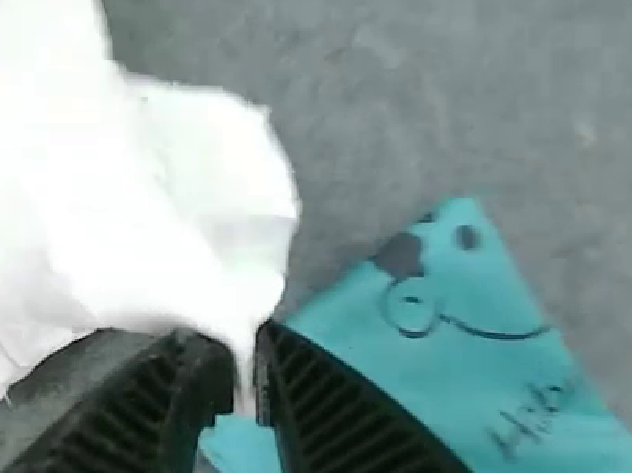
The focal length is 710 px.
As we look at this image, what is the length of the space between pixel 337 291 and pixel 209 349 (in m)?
0.15

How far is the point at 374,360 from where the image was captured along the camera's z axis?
0.27m

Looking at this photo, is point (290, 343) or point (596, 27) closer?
point (290, 343)

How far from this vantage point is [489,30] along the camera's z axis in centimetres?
30.4

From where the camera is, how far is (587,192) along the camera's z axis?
12.92 inches

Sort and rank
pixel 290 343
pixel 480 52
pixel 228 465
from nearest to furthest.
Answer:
pixel 290 343 < pixel 228 465 < pixel 480 52

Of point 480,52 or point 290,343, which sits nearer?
point 290,343

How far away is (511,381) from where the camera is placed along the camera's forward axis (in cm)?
29.5

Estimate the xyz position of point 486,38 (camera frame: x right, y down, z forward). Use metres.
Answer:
(0.072, -0.083, 0.303)

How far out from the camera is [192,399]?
11.3 cm

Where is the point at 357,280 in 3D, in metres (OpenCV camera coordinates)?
(0.016, 0.017, 0.273)

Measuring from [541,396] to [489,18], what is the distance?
6.28 inches

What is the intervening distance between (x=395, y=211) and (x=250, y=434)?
105 mm

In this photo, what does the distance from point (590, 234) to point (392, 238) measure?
4.17 inches

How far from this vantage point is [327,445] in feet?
0.33

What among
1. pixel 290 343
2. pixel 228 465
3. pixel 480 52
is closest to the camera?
pixel 290 343

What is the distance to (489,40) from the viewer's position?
30.4 cm

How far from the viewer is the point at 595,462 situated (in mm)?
294

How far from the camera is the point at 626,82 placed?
33.3 centimetres

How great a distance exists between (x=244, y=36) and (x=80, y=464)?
0.657ft

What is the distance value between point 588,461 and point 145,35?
9.41 inches

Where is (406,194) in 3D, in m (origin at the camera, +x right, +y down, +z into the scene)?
(0.037, -0.017, 0.293)

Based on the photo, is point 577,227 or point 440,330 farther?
point 577,227
